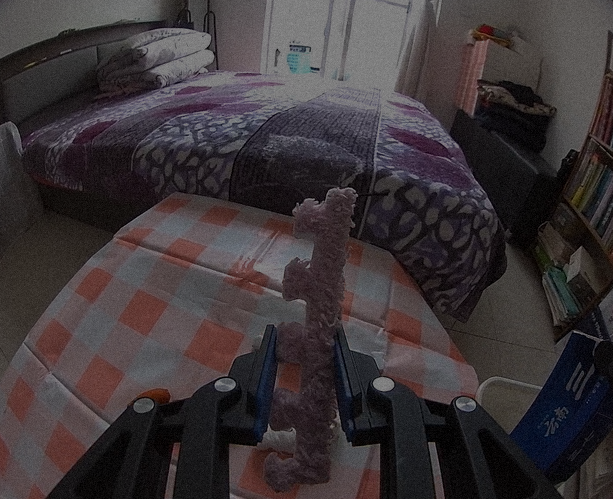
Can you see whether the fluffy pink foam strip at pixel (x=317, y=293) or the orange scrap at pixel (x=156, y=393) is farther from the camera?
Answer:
The orange scrap
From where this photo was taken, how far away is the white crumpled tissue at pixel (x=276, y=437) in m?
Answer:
0.201 m
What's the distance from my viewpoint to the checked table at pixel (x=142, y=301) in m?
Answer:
0.310 m
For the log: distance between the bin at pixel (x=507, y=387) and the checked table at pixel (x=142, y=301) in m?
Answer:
0.527 m
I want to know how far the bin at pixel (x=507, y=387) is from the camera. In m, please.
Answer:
0.272 m
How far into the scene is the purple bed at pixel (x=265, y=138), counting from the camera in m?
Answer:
0.525 m
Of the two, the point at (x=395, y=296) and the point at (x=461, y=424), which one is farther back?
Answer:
The point at (x=395, y=296)
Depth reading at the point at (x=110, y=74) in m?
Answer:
1.056 m
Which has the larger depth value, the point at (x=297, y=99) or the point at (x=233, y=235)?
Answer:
The point at (x=297, y=99)
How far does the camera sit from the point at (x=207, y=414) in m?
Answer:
0.058 m
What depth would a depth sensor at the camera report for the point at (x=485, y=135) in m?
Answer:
1.289 m
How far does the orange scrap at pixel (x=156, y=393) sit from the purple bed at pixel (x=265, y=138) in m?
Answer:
0.491 m
